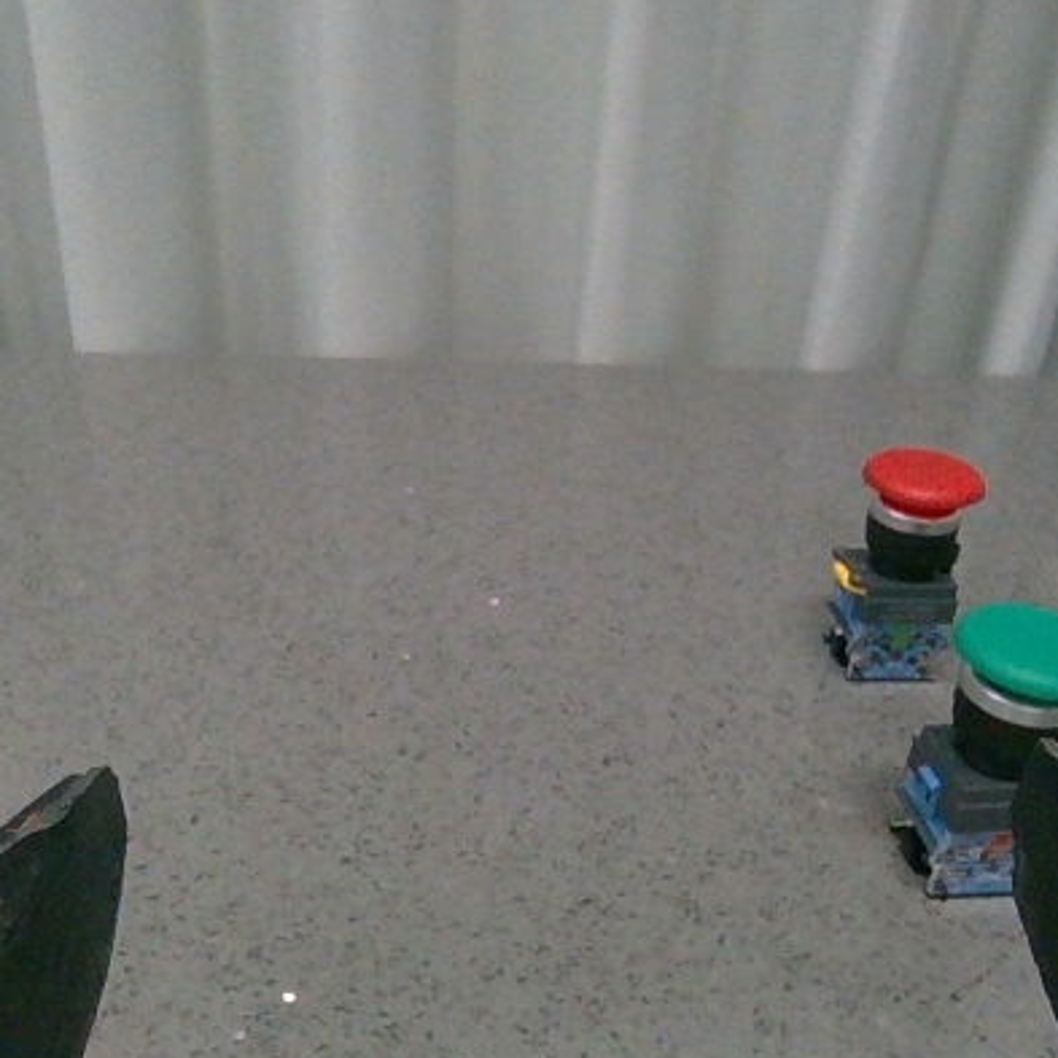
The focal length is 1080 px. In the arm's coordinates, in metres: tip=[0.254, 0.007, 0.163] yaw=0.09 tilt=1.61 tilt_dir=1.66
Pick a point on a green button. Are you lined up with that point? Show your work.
Green button: pixel (1029, 652)
Going straight down, the gripper lands: below the picture
Error right in the picture ≈ 0.136 m
Error up in the picture ≈ 0.144 m
Picture right, in the arm's axes = (cos(yaw), sin(yaw)) = (cos(0.09), sin(0.09)) = (0.996, 0.090)
Picture up, in the arm's axes = (-sin(yaw), cos(yaw)) = (-0.090, 0.996)
Move = error right × picture right + error up × picture up = 0.136 × (0.996, 0.090) + 0.144 × (-0.090, 0.996) = (0.122, 0.156) m
Goal = tip + move = (0.254, 0.007) + (0.122, 0.156) = (0.376, 0.163) m
Length of the move = √(0.122² + 0.156²) = 0.198 m
Lined up (within 0.02 m)? 0.198 ≥ 0.02, so no
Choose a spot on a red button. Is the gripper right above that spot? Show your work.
Red button: pixel (922, 483)
Going straight down, the gripper lands: below the picture
Error right in the picture ≈ 0.144 m
Error up in the picture ≈ 0.240 m
Picture right, in the arm's axes = (cos(yaw), sin(yaw)) = (cos(0.09), sin(0.09)) = (0.996, 0.090)
Picture up, in the arm's axes = (-sin(yaw), cos(yaw)) = (-0.090, 0.996)
Move = error right × picture right + error up × picture up = 0.144 × (0.996, 0.090) + 0.240 × (-0.090, 0.996) = (0.122, 0.252) m
Goal = tip + move = (0.254, 0.007) + (0.122, 0.252) = (0.376, 0.259) m
Length of the move = √(0.122² + 0.252²) = 0.280 m
Lined up (within 0.02 m)? 0.280 ≥ 0.02, so no
